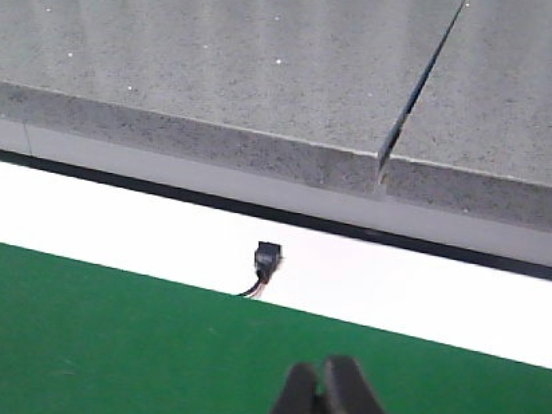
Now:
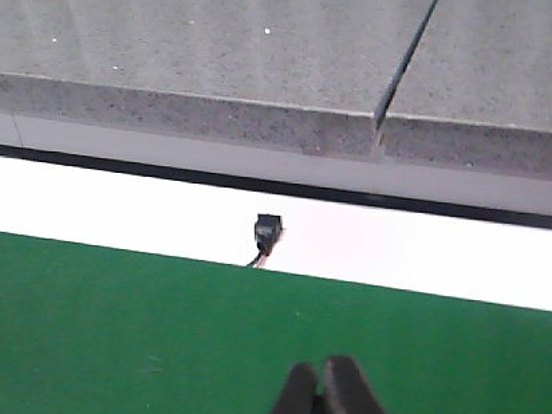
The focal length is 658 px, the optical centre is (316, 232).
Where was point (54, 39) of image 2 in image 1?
[69, 54]
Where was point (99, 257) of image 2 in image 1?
[104, 280]
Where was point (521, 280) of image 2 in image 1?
[508, 326]
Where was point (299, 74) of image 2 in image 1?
[307, 108]
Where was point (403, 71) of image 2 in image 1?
[408, 113]
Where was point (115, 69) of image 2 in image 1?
[129, 89]
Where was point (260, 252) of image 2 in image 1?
[259, 280]
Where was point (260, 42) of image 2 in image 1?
[271, 71]
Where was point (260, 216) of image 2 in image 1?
[261, 244]
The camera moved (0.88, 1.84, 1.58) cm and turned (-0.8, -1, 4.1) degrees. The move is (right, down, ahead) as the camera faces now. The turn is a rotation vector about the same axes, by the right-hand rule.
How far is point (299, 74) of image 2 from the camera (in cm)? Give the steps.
Match in image 1: (307, 108)
Lens distortion: small
With the camera's turn undone = (307, 108) rotated by (0.8, 1, -4.1) degrees = (309, 99)
Shift in y = 99 - 74 = 25 px
Pixels from centre = 99 - 232 = -133 px
Depth = (focal length * move down - pixels from centre * move ahead) / shift = (658 * 1.84 - (-133) * 1.58) / 25 = (1210.72 - (-210.14)) / 25 = 1420.86 / 25 = 56.8 cm
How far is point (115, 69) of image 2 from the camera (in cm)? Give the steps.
Match in image 1: (129, 89)
Lens distortion: small
With the camera's turn undone = (129, 89) rotated by (0.8, 1, -4.1) degrees = (131, 93)
Shift in y = 93 - 69 = 24 px
Pixels from centre = 93 - 232 = -139 px
Depth = (focal length * move down - pixels from centre * move ahead) / shift = (658 * 1.84 - (-139) * 1.58) / 24 = (1210.72 - (-219.62)) / 24 = 1430.34 / 24 = 59.6 cm
